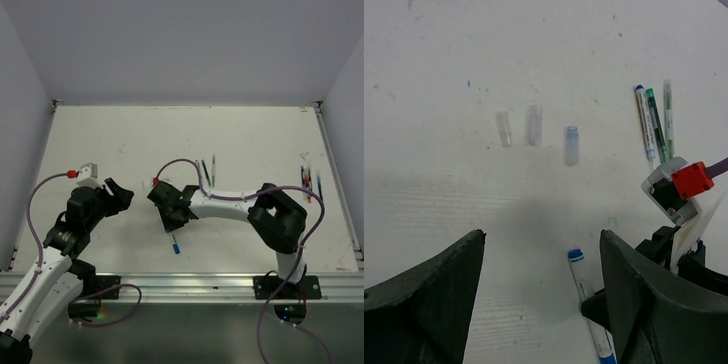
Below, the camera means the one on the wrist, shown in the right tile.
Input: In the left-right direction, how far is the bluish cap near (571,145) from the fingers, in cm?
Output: right by 2.0 centimetres
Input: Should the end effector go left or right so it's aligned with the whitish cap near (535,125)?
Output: left
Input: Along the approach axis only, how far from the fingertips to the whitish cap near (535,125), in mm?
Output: 174 millimetres
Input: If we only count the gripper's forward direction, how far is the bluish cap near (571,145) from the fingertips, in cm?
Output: 17.5 centimetres
